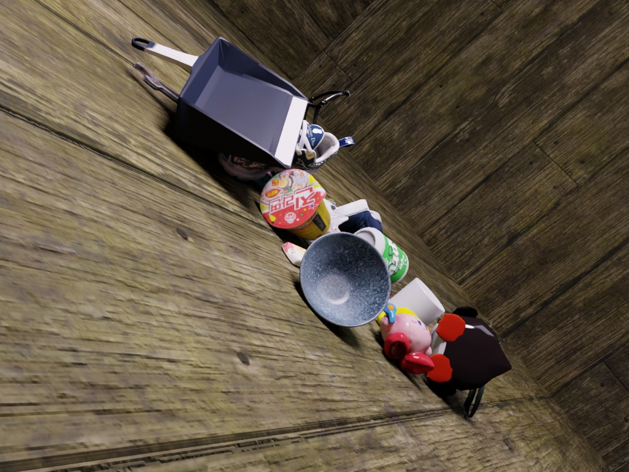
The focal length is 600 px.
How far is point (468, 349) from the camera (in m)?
1.028
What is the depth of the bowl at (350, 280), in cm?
85.5
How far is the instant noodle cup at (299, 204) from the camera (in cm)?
98.6
